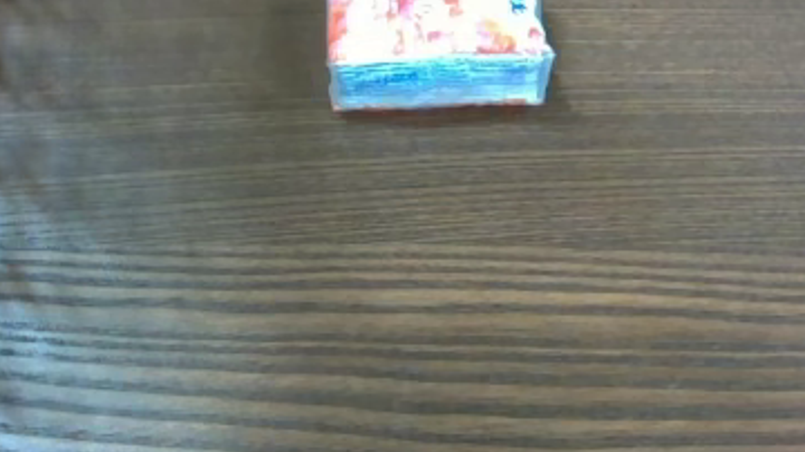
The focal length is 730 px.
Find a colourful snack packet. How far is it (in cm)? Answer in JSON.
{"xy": [434, 19], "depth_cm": 23.8}
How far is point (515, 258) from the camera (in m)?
0.235
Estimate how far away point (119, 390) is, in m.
0.211
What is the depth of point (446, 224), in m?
0.239
